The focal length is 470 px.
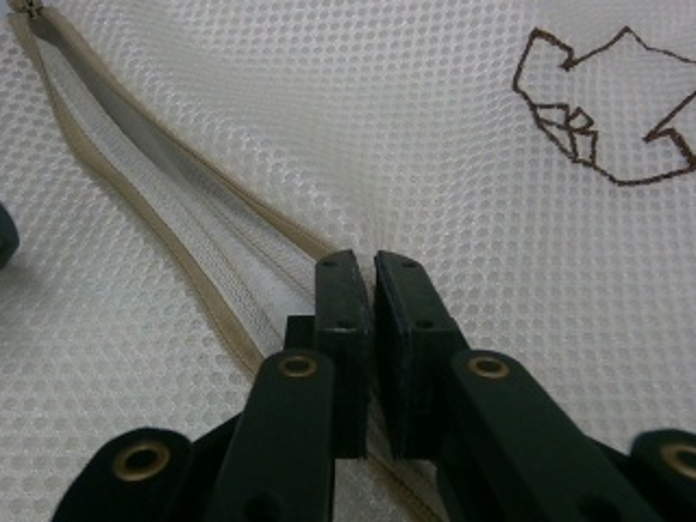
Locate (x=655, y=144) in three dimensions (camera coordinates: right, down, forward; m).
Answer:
(0.085, -0.032, 0.134)

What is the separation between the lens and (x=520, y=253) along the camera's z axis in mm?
120

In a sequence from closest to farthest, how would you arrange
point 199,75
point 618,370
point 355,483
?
point 355,483, point 618,370, point 199,75

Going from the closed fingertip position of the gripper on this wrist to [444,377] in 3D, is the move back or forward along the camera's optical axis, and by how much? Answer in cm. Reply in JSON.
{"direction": "back", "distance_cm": 4.0}

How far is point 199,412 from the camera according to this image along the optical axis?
0.283 feet

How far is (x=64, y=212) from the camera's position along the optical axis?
0.109 m

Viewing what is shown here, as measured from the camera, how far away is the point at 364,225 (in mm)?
101

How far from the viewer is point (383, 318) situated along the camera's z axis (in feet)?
0.287

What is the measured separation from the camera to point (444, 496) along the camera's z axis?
2.99 inches

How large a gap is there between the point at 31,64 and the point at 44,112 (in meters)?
0.018

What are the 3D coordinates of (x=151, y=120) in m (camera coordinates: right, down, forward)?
(-0.056, -0.040, 0.132)

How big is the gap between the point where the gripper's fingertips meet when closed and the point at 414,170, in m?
0.041

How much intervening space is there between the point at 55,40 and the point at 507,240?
150 millimetres

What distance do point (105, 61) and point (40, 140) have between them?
0.031 metres

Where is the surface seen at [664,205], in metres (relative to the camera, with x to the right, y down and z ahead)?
(0.082, -0.014, 0.125)

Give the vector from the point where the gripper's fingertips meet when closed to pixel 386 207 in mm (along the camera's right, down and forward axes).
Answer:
(7, -20, 13)

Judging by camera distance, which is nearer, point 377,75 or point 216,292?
point 216,292

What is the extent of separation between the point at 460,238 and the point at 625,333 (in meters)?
0.044

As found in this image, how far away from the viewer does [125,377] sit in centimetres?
10.8

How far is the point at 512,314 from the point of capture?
0.371ft

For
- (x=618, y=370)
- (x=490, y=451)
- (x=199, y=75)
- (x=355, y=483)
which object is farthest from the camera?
(x=199, y=75)

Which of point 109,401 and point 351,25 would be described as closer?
point 109,401

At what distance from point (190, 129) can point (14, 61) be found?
0.068m

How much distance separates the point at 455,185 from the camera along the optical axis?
0.424 feet

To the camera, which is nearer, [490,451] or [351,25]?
[490,451]

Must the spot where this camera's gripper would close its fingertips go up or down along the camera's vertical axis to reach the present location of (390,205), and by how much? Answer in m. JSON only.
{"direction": "up", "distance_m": 0.021}

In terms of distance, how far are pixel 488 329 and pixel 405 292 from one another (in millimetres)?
25
